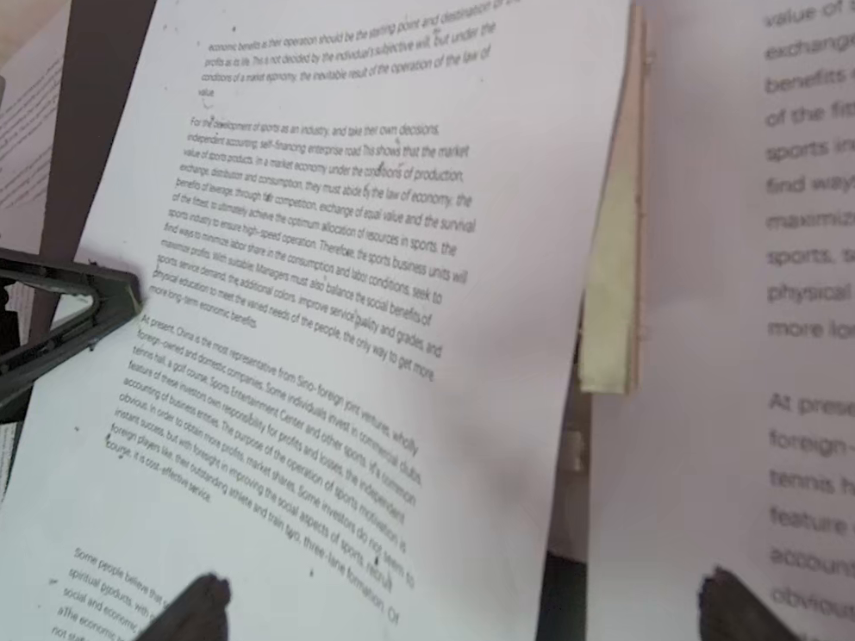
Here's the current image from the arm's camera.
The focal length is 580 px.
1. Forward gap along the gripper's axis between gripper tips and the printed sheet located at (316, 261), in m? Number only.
0.097
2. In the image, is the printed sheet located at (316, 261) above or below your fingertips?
above
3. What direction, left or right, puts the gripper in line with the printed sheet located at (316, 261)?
left
